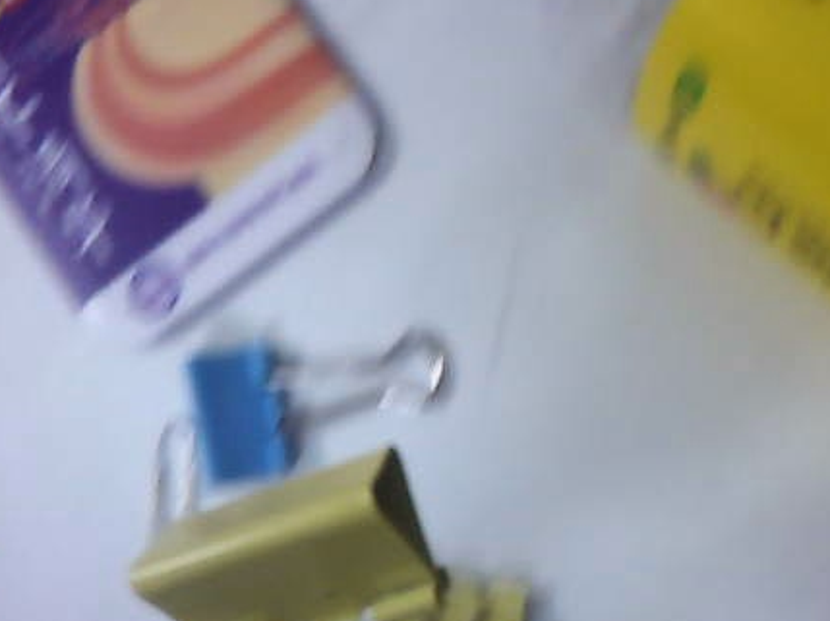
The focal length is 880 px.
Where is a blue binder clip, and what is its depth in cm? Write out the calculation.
Location: (244, 387)
Edges: (193, 420), (444, 384)
Apparent span = √((444 − 193)² + (420 − 384)²) = 254 px
True span ≈ 4.8 cm
Depth = focal length × true span ÷ apparent span = 880 × 4.8 ÷ 254 = 16.6 cm
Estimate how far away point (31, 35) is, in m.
0.179
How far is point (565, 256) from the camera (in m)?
0.168
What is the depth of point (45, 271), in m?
0.181
